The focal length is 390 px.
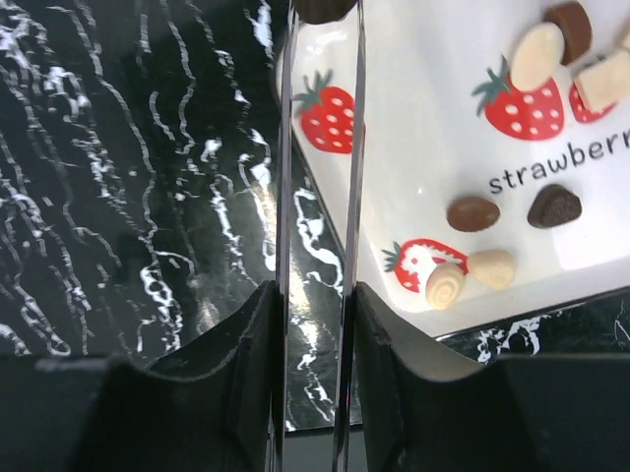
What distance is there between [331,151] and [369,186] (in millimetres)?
40

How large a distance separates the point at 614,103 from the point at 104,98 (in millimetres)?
390

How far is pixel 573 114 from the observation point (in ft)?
0.85

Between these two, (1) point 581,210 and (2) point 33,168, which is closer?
(1) point 581,210

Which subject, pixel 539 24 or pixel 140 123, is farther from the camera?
pixel 140 123

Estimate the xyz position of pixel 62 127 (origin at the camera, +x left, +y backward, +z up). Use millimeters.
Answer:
(232, -345, 102)

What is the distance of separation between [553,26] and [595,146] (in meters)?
0.09

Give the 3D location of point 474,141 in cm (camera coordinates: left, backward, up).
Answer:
(-11.3, -27.7, 7.2)

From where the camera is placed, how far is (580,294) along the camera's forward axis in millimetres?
285

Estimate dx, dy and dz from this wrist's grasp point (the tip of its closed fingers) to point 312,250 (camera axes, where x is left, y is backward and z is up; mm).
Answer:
(4, -182, 11)

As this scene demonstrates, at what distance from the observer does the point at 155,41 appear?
0.31 metres

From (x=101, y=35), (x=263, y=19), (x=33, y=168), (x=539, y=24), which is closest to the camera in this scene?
(x=539, y=24)

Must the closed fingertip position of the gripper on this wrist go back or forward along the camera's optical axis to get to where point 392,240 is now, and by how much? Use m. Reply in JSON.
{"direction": "forward", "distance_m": 0.160}

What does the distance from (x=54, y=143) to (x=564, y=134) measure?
42.3 cm

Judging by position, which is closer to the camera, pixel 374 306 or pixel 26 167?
pixel 374 306

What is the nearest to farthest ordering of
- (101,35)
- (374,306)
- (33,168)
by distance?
1. (374,306)
2. (101,35)
3. (33,168)

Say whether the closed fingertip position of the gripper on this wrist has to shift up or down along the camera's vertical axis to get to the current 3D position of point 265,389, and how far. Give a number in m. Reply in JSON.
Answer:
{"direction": "down", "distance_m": 0.022}

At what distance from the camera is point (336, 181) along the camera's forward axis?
302mm

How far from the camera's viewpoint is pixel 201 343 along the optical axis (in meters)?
0.09

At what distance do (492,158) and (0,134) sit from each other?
0.44 m

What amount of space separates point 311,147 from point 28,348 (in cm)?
40.6

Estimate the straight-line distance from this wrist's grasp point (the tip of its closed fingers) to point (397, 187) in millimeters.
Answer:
171

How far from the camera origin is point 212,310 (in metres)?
0.37

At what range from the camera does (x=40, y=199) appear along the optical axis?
372 millimetres

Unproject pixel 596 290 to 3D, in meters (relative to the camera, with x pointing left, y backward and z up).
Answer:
(-0.205, -0.282, -0.037)

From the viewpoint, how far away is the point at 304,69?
28.2 centimetres

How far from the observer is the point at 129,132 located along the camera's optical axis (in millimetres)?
333
